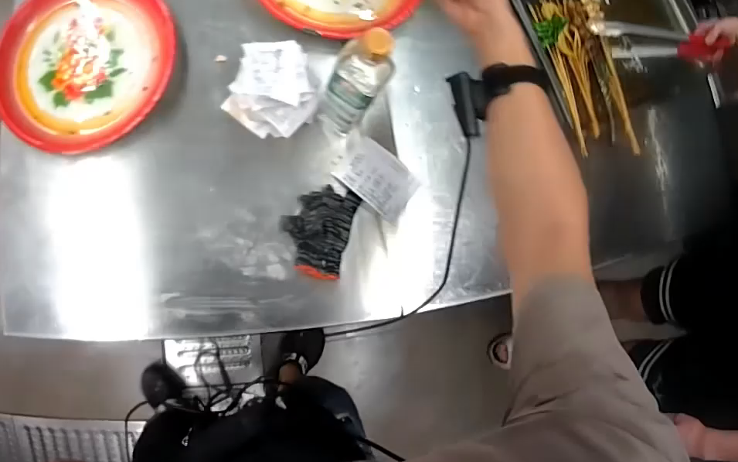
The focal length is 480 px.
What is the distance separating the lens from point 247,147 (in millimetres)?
669

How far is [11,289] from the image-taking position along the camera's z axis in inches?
22.29

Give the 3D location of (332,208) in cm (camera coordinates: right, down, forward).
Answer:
(-5.1, -3.3, 67.6)

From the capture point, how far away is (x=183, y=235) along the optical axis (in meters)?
0.631

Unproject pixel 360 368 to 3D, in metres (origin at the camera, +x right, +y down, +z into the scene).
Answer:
(-0.016, 0.485, 1.640)

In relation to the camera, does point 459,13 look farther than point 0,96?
No

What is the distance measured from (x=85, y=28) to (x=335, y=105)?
41.9cm

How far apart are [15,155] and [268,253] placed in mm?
427

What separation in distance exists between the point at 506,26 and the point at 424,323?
1399mm

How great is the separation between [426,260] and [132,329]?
0.440m

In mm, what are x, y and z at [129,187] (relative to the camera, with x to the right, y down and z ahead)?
(-341, -55, 617)

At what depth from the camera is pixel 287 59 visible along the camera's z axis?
61.5 cm

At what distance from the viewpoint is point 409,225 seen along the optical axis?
711mm

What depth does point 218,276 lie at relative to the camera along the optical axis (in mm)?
642

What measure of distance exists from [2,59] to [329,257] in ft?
1.969

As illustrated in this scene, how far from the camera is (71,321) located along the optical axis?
584mm

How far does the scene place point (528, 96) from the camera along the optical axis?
43.7cm

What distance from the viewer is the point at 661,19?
105.2cm

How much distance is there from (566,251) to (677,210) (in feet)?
7.808
